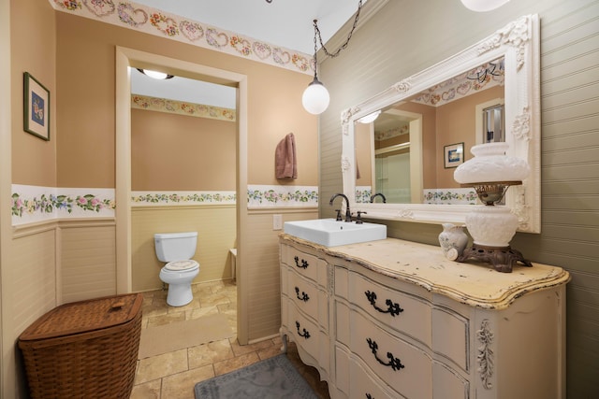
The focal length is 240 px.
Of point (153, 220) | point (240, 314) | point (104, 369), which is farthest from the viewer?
point (153, 220)

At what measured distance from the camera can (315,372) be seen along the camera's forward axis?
1657 mm

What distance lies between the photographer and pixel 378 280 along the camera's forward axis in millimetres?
953

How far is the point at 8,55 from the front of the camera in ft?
3.41

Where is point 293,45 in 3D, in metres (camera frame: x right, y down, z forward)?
(-0.05, -1.36, 2.09)

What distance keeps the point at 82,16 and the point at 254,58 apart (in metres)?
1.12

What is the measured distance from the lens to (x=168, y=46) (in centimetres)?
175

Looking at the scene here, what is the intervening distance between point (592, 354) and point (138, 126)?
4.02 meters

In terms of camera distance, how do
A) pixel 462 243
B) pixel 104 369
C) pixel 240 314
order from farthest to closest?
pixel 240 314, pixel 104 369, pixel 462 243

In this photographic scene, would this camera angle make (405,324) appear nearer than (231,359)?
Yes

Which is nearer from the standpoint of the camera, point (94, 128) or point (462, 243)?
point (462, 243)

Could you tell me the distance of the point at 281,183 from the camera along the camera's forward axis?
6.99 feet

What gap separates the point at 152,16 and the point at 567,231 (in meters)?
2.60

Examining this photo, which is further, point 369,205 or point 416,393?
point 369,205

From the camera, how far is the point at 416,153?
1.39m

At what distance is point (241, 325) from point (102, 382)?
0.92 m

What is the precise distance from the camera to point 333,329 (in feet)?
4.05

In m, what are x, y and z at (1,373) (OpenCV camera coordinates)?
(-1.26, 0.74, 1.00)

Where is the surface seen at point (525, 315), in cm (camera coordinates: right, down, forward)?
(67, 34, 71)

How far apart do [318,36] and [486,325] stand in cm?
219

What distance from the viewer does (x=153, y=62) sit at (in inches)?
66.8

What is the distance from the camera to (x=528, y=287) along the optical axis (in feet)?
2.27

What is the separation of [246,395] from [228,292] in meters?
1.71
